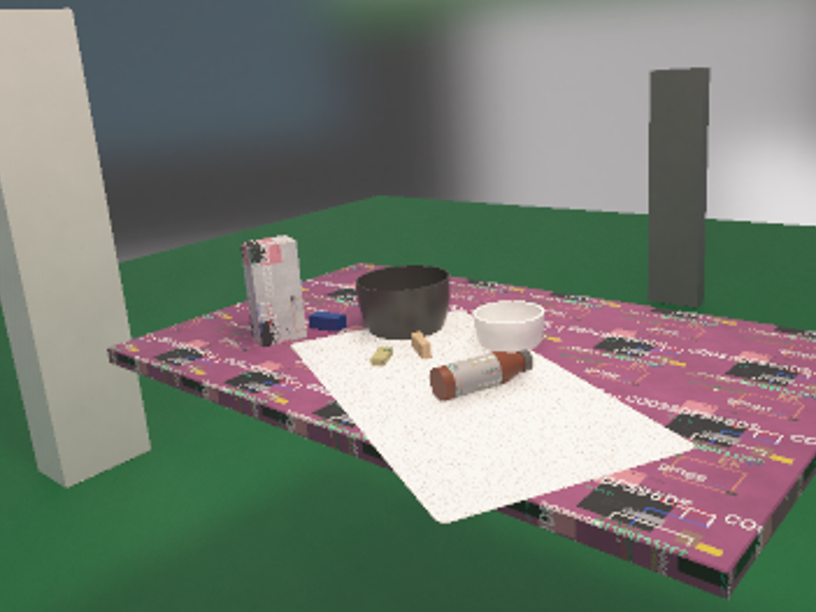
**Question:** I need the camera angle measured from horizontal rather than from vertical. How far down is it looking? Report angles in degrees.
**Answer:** 17

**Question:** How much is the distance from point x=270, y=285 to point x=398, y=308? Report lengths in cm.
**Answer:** 21.6

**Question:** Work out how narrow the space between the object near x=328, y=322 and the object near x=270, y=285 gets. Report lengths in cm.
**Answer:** 2.0

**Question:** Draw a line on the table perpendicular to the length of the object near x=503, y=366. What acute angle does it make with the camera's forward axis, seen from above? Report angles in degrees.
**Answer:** 28

